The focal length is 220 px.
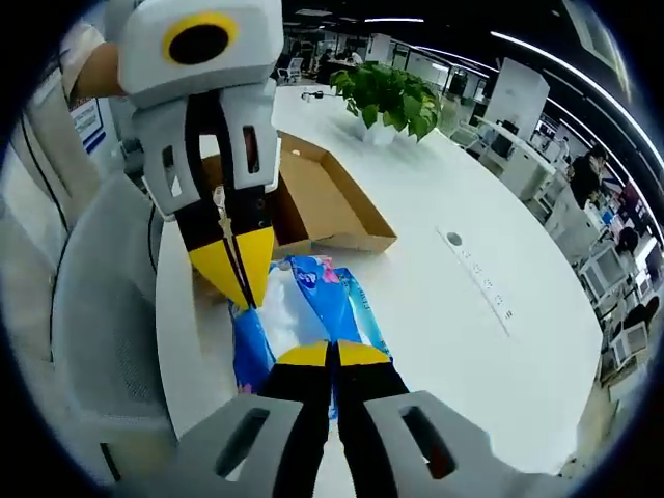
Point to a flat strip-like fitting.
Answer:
(477, 274)

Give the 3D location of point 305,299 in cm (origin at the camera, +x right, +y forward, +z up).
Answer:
(-1.9, 14.5, -3.7)

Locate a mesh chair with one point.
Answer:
(99, 311)

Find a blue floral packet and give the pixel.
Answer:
(311, 316)

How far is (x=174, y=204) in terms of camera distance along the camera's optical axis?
86mm

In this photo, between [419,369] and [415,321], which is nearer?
[419,369]

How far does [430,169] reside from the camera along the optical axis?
0.632 metres

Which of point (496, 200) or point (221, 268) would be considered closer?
point (221, 268)

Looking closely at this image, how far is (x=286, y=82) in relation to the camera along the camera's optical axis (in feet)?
13.093

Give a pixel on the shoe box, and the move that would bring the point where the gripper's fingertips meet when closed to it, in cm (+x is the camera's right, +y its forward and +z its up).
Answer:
(327, 202), offset (-2.2, 25.4, 13.0)

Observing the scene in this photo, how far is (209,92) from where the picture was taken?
0.081 meters

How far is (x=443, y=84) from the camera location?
3970 mm

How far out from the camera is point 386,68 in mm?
454

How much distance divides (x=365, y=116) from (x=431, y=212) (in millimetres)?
319

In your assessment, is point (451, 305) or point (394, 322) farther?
point (451, 305)

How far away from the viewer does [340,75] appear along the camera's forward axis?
556mm

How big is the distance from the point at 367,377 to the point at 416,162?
28.14 inches

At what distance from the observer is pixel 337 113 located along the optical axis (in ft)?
2.934

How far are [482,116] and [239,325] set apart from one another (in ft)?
19.421

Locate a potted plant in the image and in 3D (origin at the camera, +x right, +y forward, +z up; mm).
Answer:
[394,99], at (179, 518, 426)

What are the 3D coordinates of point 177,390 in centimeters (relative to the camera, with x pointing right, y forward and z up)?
(-21.1, 19.0, -19.9)

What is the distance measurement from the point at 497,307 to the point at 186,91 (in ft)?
1.692
